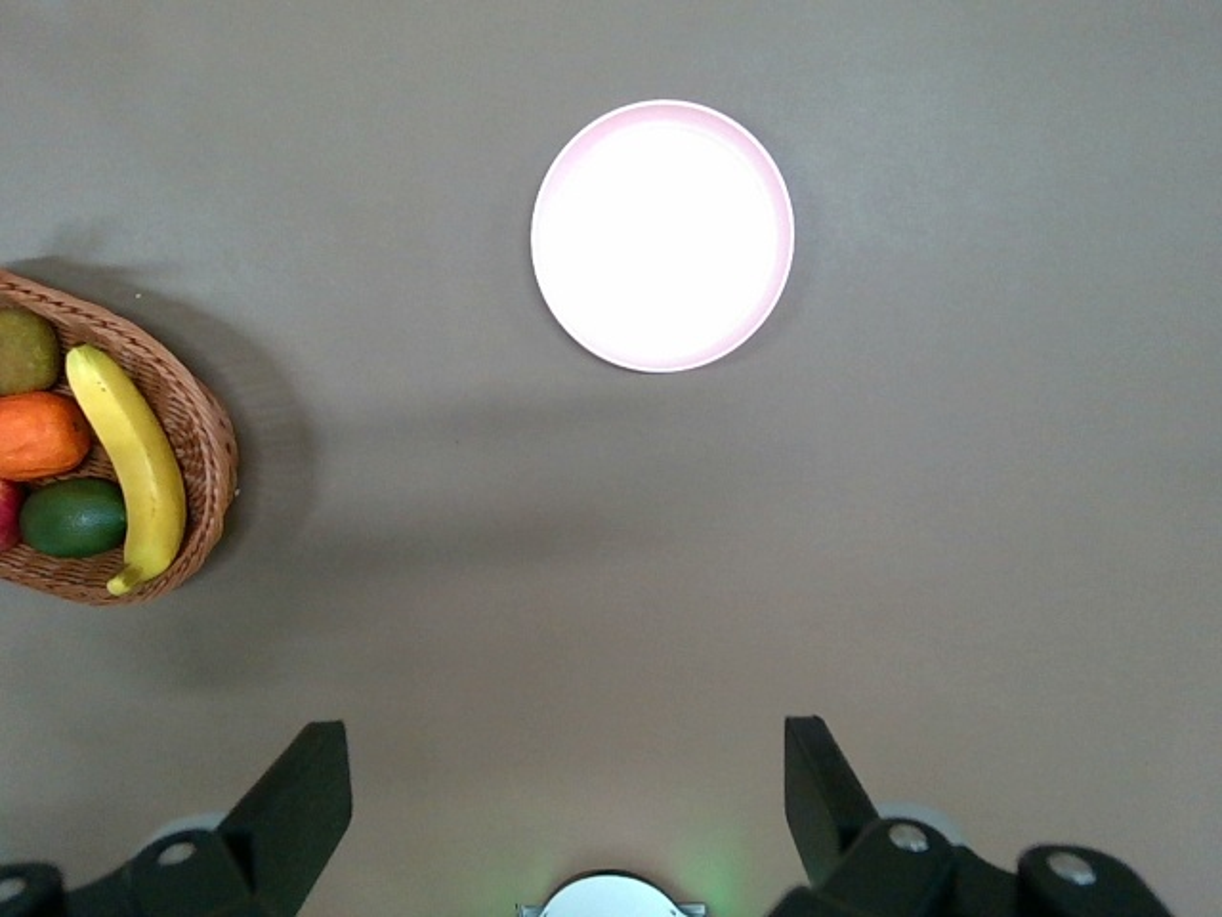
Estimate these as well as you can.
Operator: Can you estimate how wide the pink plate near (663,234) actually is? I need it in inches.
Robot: That'd be about 7.8 in.
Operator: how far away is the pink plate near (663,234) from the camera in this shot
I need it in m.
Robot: Close to 0.566 m.
